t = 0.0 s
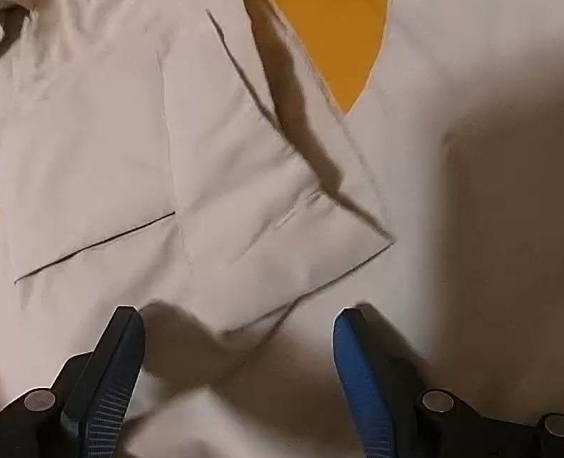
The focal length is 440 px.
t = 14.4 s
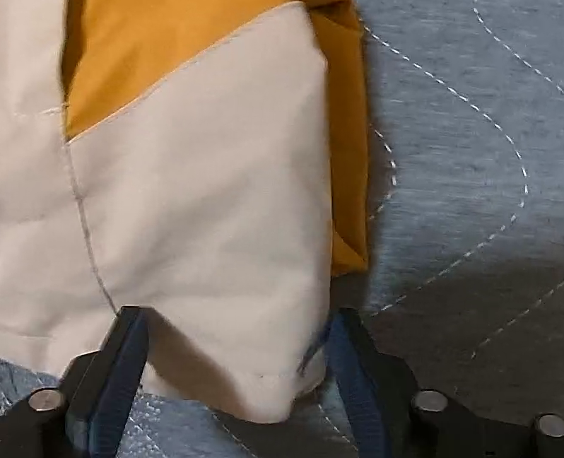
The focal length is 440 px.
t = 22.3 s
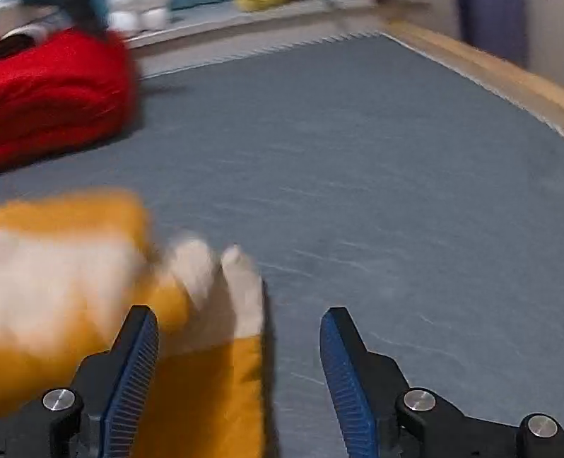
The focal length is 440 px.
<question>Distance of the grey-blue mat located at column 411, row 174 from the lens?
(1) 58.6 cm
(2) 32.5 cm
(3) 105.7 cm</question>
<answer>(1)</answer>
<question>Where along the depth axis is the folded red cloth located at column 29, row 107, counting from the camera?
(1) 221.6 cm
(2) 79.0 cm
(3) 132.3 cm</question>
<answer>(2)</answer>
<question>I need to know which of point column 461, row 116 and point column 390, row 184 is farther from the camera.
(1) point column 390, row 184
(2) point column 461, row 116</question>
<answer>(2)</answer>
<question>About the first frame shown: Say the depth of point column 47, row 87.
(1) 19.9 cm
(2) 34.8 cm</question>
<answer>(1)</answer>
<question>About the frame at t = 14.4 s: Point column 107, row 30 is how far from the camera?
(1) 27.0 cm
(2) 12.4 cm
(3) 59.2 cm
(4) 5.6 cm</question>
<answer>(2)</answer>
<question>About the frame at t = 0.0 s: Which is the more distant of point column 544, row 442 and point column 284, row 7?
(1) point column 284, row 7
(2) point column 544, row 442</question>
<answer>(1)</answer>
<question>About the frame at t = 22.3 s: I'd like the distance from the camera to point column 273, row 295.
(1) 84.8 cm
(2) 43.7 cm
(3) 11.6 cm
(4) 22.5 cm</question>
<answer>(2)</answer>
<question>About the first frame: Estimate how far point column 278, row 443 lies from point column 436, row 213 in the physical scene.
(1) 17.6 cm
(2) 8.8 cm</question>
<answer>(2)</answer>
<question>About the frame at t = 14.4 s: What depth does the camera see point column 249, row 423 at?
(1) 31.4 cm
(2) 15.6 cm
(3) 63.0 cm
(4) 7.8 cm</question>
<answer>(2)</answer>
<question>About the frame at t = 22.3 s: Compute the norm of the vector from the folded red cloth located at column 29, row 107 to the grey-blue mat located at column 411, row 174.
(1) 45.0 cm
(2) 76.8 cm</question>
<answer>(2)</answer>
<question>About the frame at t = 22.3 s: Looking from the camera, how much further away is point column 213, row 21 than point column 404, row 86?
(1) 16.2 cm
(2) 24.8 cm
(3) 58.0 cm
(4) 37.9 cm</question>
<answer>(4)</answer>
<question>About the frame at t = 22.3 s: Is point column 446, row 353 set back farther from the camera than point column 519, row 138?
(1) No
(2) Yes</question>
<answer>(1)</answer>
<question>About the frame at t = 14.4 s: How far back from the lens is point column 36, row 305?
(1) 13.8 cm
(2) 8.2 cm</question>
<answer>(1)</answer>
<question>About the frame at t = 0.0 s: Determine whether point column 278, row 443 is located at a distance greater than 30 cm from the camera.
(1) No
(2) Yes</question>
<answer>(1)</answer>
